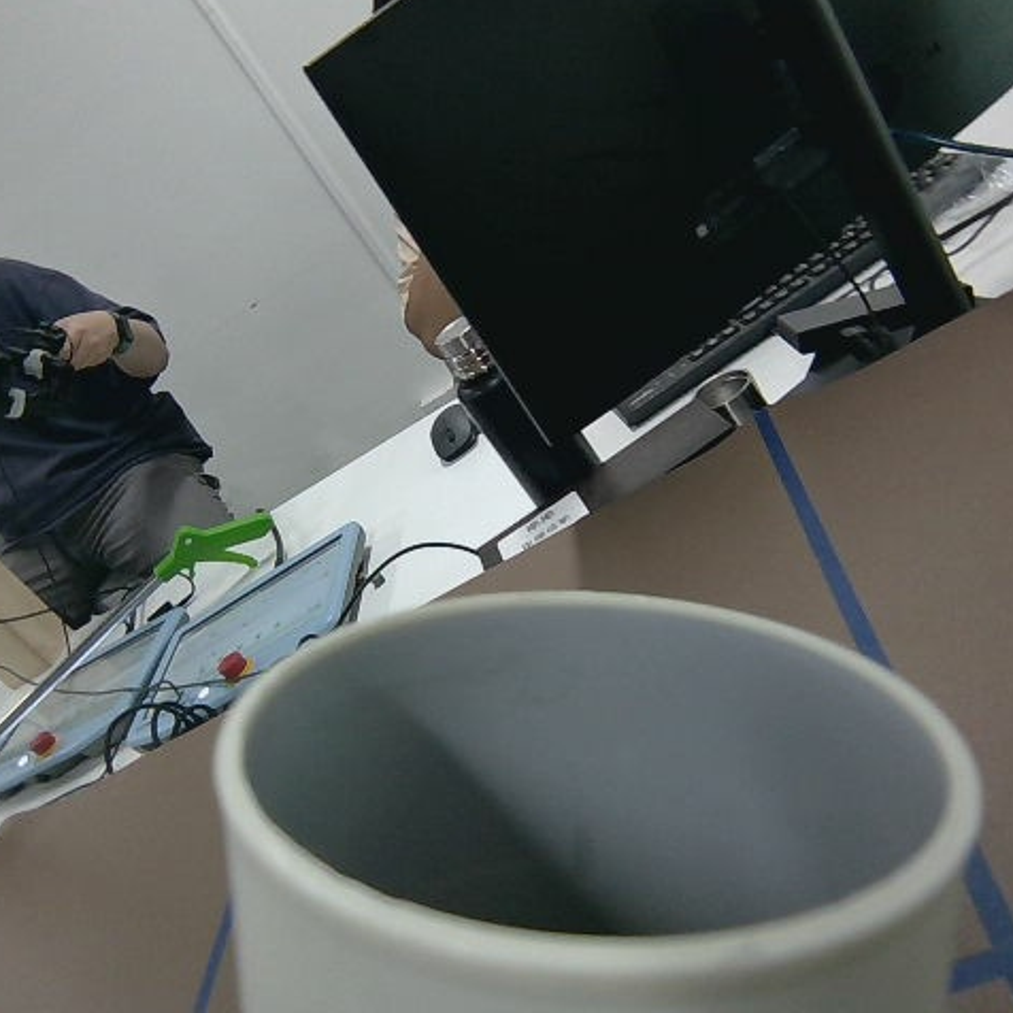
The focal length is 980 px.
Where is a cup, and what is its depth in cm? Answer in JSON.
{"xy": [558, 801], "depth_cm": 15.5}
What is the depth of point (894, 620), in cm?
45.9
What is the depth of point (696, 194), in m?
0.707
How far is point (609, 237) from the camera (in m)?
0.697
